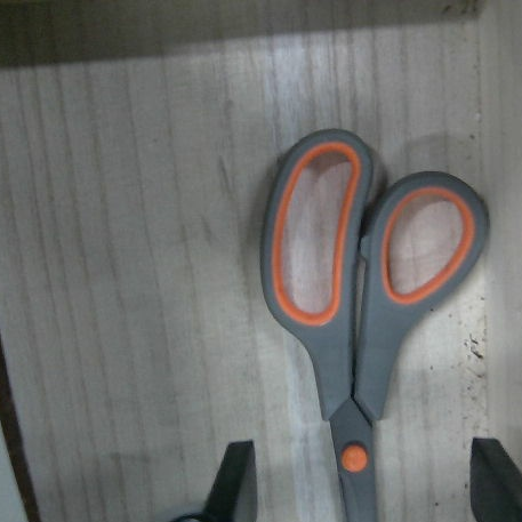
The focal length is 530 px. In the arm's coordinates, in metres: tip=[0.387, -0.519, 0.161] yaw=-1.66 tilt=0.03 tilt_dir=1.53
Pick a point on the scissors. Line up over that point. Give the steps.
Scissors: pixel (355, 378)
Where the gripper would land: (356, 414)
Offset right in the image: about 0.000 m
Offset up in the image: about 0.014 m
Image right, in the arm's axes = (cos(yaw), sin(yaw)) = (cos(-1.66), sin(-1.66)) = (-0.089, -0.996)
Image up, in the arm's axes = (-sin(yaw), cos(yaw)) = (0.996, -0.089)
Move = offset right * image right + offset up * image up = 0.000 * (-0.089, -0.996) + 0.014 * (0.996, -0.089) = (0.014, -0.001) m
Target = tip + move = (0.387, -0.519) + (0.014, -0.001) = (0.401, -0.520) m
Distance to move = sqrt(0.014^2 + (-0.001)^2) = 0.014 m
Lined up already (within 0.02 m)? 0.014 < 0.02, so yes
